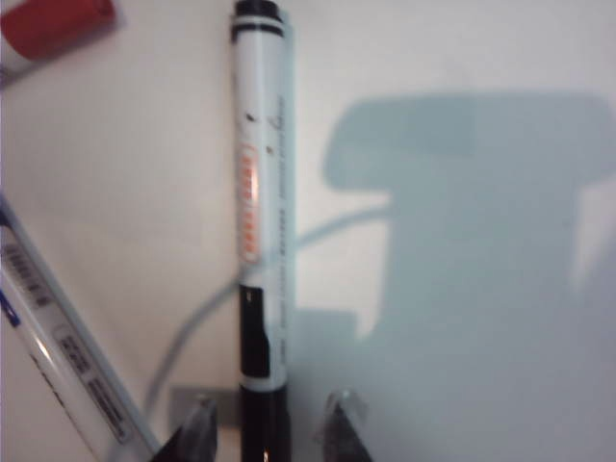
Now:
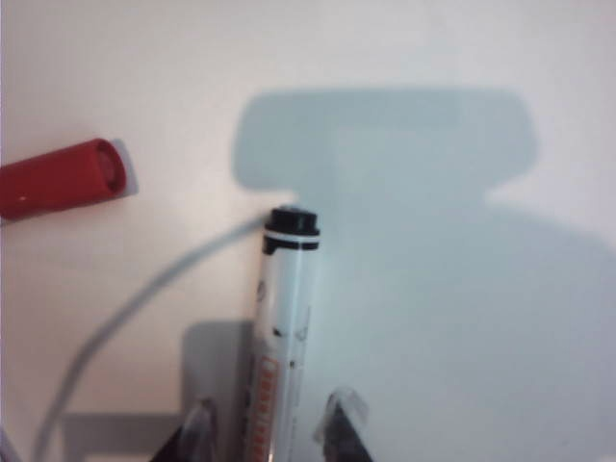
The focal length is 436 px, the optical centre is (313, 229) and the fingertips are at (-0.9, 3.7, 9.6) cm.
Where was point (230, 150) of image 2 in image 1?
out of view
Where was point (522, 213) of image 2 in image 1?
out of view
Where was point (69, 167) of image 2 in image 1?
[66, 1]
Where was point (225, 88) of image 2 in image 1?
out of view
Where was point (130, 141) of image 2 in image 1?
out of view
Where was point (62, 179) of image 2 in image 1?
[61, 13]
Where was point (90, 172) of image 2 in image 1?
[83, 4]
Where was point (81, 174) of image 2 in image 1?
[75, 5]
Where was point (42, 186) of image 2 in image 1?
[46, 22]
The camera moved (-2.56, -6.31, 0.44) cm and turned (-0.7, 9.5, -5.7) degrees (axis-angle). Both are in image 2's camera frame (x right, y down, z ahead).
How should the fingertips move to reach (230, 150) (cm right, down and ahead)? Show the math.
In image 1: out of view, so can't triangulate
Depth: about 12.3 cm
Right of the camera = (x - centre x) * depth / focal length = (230 - 313) * 12.3 / 436 = -2.3 cm
Down from the camera = (y - centre y) * depth / focal length = (150 - 229) * 12.3 / 436 = -2.2 cm
From the fingertips = (right, down, depth) - fingertips = (-2.3, -2.2, 12.3) - (-0.9, 3.7, 9.6) = (-1.4, -5.9, 2.7) cm
Between the fingers? no
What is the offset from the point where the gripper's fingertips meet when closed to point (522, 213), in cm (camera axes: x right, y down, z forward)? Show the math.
In image 1: out of view, so can't triangulate
Depth: about 12.5 cm
Right of the camera = (x - centre x) * depth / focal length = (522 - 313) * 12.5 / 436 = 6.0 cm
Down from the camera = (y - centre y) * depth / focal length = (213 - 229) * 12.5 / 436 = -0.5 cm
From the fingertips = (right, down, depth) - fingertips = (6.0, -0.5, 12.5) - (-0.9, 3.7, 9.6) = (6.9, -4.2, 2.9) cm
Between the fingers? no
